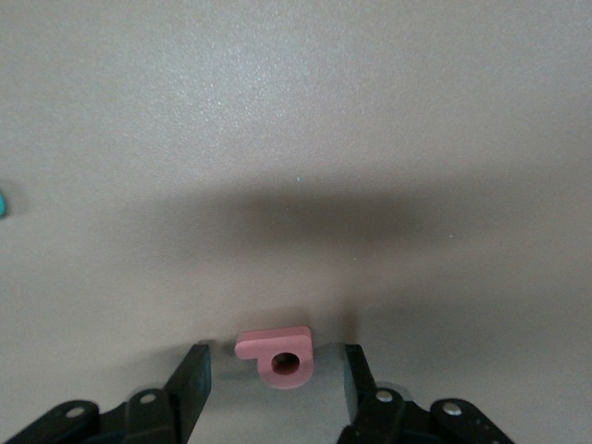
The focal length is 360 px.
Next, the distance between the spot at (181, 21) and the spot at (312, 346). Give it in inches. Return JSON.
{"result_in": 5.3}
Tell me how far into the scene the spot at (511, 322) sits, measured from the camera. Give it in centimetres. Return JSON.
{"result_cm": 15.6}
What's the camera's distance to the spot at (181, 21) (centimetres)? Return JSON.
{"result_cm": 12.8}
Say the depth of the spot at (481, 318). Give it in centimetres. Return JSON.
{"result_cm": 15.5}
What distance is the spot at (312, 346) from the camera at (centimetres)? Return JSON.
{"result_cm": 15.0}
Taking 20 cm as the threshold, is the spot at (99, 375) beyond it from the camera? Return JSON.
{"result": false}
